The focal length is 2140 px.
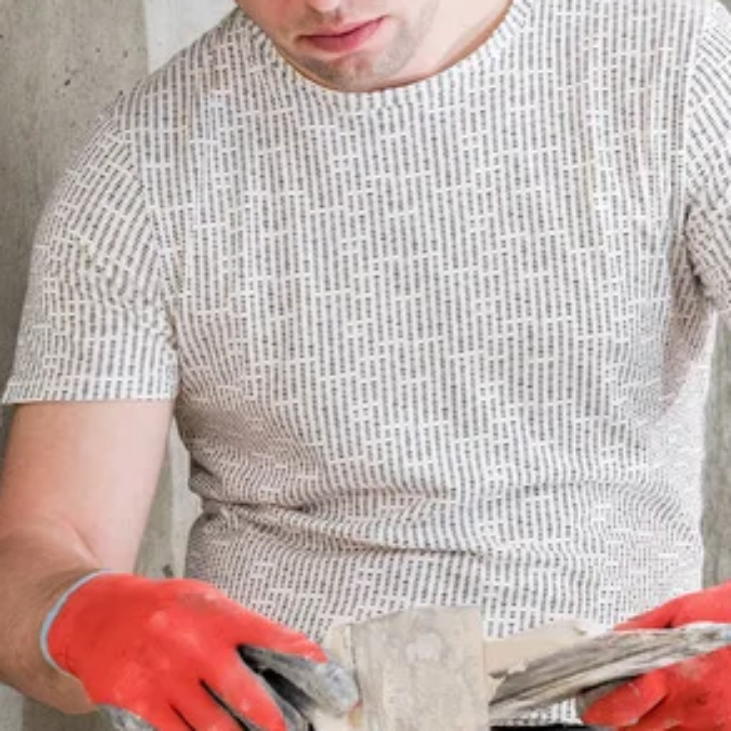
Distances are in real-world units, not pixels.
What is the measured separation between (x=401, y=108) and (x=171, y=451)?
0.69 meters

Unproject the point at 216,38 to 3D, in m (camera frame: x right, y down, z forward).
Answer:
(-0.14, -0.32, 2.06)

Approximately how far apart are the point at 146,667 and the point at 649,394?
596 mm

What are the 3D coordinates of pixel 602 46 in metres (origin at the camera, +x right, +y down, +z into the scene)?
(0.22, -0.29, 1.97)

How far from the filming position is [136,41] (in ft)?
7.97

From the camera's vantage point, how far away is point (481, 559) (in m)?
1.91

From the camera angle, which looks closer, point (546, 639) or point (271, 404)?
point (546, 639)

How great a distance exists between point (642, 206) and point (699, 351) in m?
0.20

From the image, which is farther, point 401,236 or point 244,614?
point 401,236

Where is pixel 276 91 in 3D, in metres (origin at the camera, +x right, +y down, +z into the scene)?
(-0.08, -0.26, 2.00)

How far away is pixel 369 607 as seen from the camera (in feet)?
6.21

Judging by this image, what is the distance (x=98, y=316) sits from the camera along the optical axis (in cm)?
196

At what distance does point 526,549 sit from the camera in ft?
6.28

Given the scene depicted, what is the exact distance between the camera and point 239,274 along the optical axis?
6.42ft

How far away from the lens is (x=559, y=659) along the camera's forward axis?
153cm

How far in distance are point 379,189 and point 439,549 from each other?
1.09ft

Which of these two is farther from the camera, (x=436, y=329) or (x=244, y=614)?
(x=436, y=329)

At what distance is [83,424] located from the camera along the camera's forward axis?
195 centimetres

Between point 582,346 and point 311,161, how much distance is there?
300 millimetres

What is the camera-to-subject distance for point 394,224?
1939 mm

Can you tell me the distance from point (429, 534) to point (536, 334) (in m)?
0.20
